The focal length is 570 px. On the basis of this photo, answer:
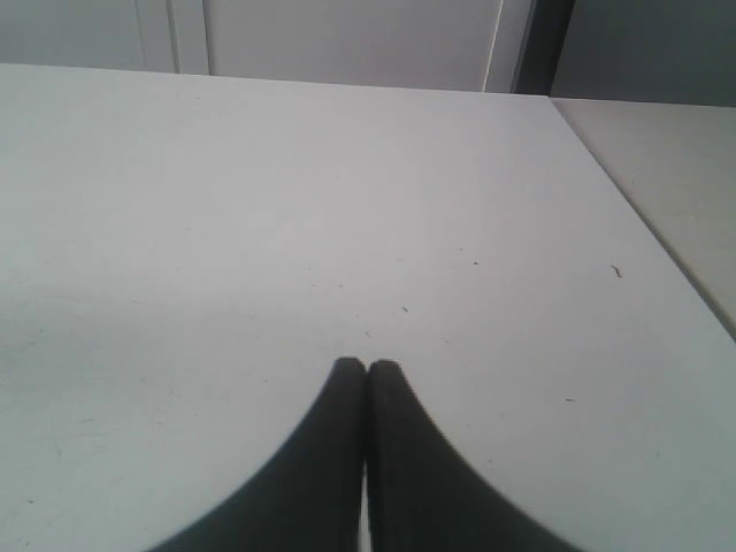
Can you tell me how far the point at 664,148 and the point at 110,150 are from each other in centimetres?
55.2

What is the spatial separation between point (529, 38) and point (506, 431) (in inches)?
34.69

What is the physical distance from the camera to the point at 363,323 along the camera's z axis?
358mm

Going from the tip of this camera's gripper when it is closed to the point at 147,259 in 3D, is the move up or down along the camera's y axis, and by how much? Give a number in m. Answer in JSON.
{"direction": "up", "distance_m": 0.027}

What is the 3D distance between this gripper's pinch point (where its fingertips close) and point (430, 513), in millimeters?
55

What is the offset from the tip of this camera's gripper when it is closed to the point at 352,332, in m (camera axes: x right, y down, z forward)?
(-0.008, 0.018, 0.230)

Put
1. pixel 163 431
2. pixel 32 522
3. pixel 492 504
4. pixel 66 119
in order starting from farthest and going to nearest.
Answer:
pixel 66 119
pixel 163 431
pixel 32 522
pixel 492 504

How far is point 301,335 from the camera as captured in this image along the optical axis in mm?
347

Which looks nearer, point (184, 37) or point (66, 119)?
point (66, 119)

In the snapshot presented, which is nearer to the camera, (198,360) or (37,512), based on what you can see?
(37,512)

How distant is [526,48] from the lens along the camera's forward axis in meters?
1.025

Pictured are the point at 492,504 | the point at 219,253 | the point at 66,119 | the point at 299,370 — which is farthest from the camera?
the point at 66,119

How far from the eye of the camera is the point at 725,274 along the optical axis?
1.408ft

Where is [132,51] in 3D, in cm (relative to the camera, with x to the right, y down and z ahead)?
(-44.6, -38.4, 109.3)

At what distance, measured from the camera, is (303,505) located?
0.067 metres

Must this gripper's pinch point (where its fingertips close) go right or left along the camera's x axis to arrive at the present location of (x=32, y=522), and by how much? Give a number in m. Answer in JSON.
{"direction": "left", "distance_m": 0.143}

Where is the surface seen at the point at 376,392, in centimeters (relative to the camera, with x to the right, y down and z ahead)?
(0.2, 2.5, 10.0)

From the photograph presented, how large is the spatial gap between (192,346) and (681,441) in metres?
0.274

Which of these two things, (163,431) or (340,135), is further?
(340,135)

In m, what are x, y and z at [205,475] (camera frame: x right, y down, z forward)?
(-0.076, 0.105, 0.269)

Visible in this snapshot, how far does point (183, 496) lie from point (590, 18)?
948mm

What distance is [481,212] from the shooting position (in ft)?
1.552

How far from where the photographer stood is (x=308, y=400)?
0.308 metres

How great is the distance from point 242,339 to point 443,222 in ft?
0.641

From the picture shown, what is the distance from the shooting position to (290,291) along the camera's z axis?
1.240 feet

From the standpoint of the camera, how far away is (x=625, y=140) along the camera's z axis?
24.09 inches

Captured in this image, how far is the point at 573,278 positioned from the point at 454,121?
0.895 feet
